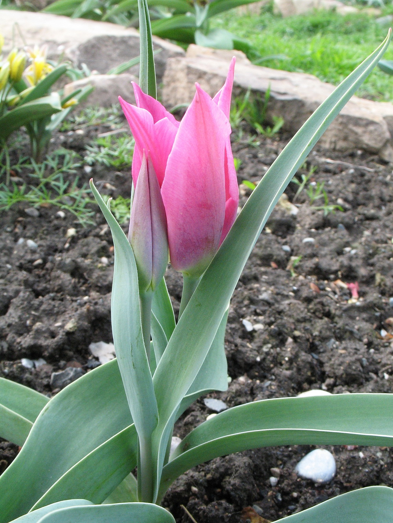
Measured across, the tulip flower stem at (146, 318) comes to 0.4cm.
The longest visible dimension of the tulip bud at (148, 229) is 4.6cm.
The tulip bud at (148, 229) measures 1.2cm across.
